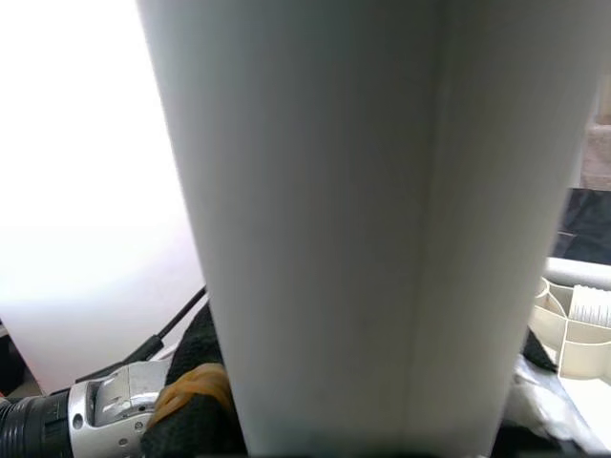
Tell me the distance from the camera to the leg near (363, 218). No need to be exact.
Seen from the camera, the leg near (363, 218) lies at a depth of 2 inches.
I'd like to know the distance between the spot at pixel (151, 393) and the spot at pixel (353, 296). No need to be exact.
The direct distance between the spot at pixel (151, 393) and the spot at pixel (353, 296) works out to 10 inches.
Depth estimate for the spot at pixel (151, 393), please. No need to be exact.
The spot at pixel (151, 393) is at a depth of 10 inches.
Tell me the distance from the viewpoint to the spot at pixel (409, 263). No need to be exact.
The estimated depth of the spot at pixel (409, 263) from the camera is 2 inches.
